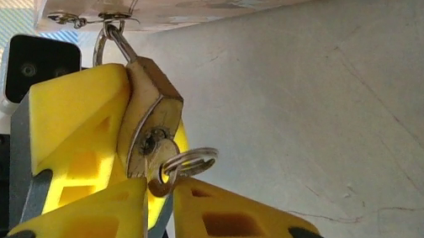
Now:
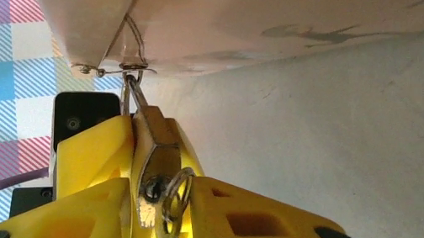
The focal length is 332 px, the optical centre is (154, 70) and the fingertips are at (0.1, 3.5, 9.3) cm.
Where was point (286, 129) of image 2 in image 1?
[230, 92]
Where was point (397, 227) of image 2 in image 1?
[321, 185]
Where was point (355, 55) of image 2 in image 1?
[306, 20]
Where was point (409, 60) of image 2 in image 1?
[356, 26]
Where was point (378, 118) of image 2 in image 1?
[319, 83]
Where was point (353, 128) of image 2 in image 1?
[294, 92]
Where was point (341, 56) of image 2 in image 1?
[293, 20]
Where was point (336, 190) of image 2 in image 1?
[271, 152]
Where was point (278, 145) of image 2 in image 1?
[221, 109]
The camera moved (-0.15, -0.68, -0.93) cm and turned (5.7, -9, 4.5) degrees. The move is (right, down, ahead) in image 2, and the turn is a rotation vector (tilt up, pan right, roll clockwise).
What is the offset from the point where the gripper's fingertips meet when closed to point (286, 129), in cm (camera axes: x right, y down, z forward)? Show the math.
In image 1: (230, 92)
Lens distortion: small
Without the rotation = (230, 92) rotated by (-5.7, 9, -4.5) degrees = (292, 119)
Parallax in y = 119 - 129 = -10 px
Pixels from centre = 119 - 70 = 49 px
Depth = (focal length * move down - pixels from centre * move ahead) / parallax = (332 * (-0.68) - 49 * (-0.93)) / (-10) = (-225.76 - (-45.57)) / (-10) = -180.19 / (-10) = 18.0 cm
Right of the camera = (x - centre x) * depth / focal length = (286 - 154) * 18.0 / 332 = 7.2 cm
Down from the camera = (y - centre y) * depth / focal length = (129 - 70) * 18.0 / 332 = 3.2 cm
From the fingertips = (right, down, depth) - fingertips = (7.2, 3.2, 18.0) - (0.1, 3.5, 9.3) = (7.1, -0.3, 8.7) cm
Between the fingers? no
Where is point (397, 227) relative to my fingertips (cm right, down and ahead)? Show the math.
In image 1: (321, 185)
Lens distortion: small
Without the rotation = (321, 185) rotated by (-5.7, 9, -4.5) degrees = (413, 220)
Parallax in x = 413 - 397 = 16 px
Pixels from centre = 413 - 154 = 259 px
Depth = (focal length * move right - pixels from centre * move ahead) / parallax = (332 * (-0.15) - 259 * (-0.93)) / 16 = (-49.8 - (-240.87)) / 16 = 191.07 / 16 = 11.9 cm
Right of the camera = (x - centre x) * depth / focal length = (397 - 154) * 11.9 / 332 = 8.7 cm
Down from the camera = (y - centre y) * depth / focal length = (227 - 70) * 11.9 / 332 = 5.6 cm
From the fingertips = (right, down, depth) - fingertips = (8.7, 5.6, 11.9) - (0.1, 3.5, 9.3) = (8.6, 2.1, 2.6) cm
Between the fingers? no
